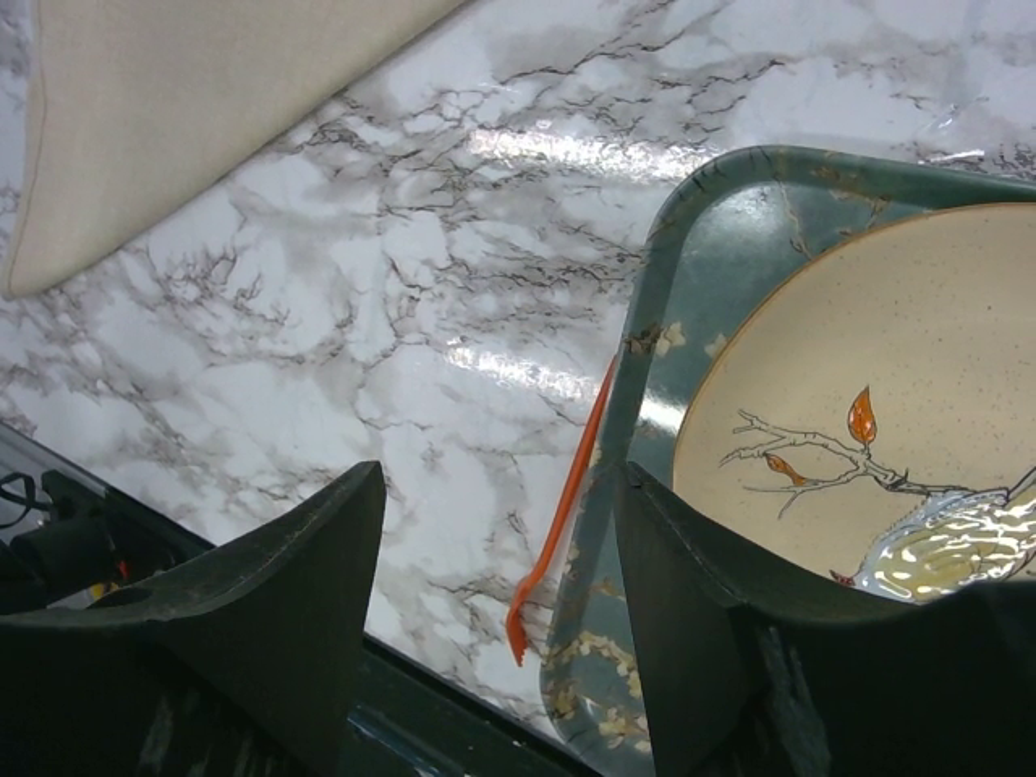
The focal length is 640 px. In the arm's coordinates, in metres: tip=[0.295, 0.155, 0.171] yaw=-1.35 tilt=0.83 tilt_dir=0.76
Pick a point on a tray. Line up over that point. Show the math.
Tray: at (761, 211)
Going straight down, the gripper lands at: (677, 380)
Error right in the picture ≈ 0.031 m
Error up in the picture ≈ 0.070 m
Picture right, in the arm's axes = (cos(yaw), sin(yaw)) = (cos(-1.35), sin(-1.35)) = (0.219, -0.976)
Picture up, in the arm's axes = (-sin(yaw), cos(yaw)) = (0.976, 0.219)
Move = error right · picture right + error up · picture up = 0.031 · (0.219, -0.976) + 0.070 · (0.976, 0.219) = (0.075, -0.015) m
Goal = tip + move = (0.295, 0.155) + (0.075, -0.015) = (0.370, 0.140) m
Distance to move = √(0.075² + (-0.015)²) = 0.076 m
Lined up already (within 0.02 m)? 0.076 ≥ 0.02, so no
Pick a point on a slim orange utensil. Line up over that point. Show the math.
Slim orange utensil: at (515, 630)
Going straight down, the gripper lands at: (677, 380)
Error right in the picture ≈ -0.084 m
Error up in the picture ≈ -0.144 m
Picture right, in the arm's axes = (cos(yaw), sin(yaw)) = (cos(-1.35), sin(-1.35)) = (0.219, -0.976)
Picture up, in the arm's axes = (-sin(yaw), cos(yaw)) = (0.976, 0.219)
Move = error right · picture right + error up · picture up = -0.084 · (0.219, -0.976) + (-0.144) · (0.976, 0.219) = (-0.159, 0.050) m
Goal = tip + move = (0.295, 0.155) + (-0.159, 0.050) = (0.136, 0.205) m
Distance to move = √((-0.159)² + 0.050²) = 0.167 m
Lined up already (within 0.02 m)? 0.167 ≥ 0.02, so no
